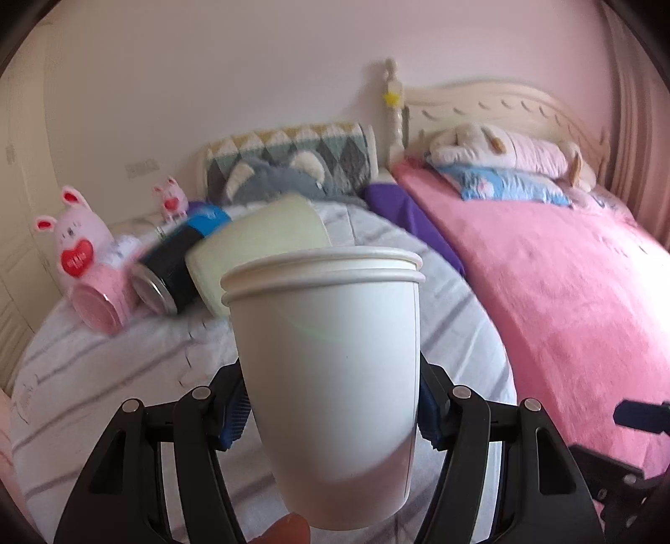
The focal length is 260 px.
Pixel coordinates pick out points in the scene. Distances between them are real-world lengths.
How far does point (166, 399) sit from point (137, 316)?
11.6cm

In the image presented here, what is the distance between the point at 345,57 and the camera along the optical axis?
820 mm

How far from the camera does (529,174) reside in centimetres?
80.8

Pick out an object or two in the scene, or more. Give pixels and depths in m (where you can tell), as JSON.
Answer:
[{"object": "pink can", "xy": [100, 305]}, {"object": "white striped quilt", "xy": [104, 376]}, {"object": "white paper cup", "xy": [330, 368], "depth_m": 0.064}, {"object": "pale green cup", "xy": [260, 247], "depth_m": 0.183}]

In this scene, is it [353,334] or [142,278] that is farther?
[142,278]

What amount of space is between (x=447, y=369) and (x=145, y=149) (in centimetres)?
155.7

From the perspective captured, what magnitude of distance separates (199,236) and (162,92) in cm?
129.2

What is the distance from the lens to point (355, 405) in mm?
64

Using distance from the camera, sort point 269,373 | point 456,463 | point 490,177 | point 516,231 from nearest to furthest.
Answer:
point 456,463, point 269,373, point 516,231, point 490,177

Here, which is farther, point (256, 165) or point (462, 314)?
point (256, 165)

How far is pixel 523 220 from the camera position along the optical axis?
2.067ft

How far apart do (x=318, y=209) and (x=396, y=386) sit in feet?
1.05

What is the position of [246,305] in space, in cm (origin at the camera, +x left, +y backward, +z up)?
(2.4, -7.1, -0.9)

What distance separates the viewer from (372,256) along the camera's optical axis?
0.07 metres

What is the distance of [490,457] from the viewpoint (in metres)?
0.10

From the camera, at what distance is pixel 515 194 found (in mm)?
767

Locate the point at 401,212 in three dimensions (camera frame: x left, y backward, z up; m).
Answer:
(-0.196, -0.671, 0.171)

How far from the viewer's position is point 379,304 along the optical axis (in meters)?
0.07
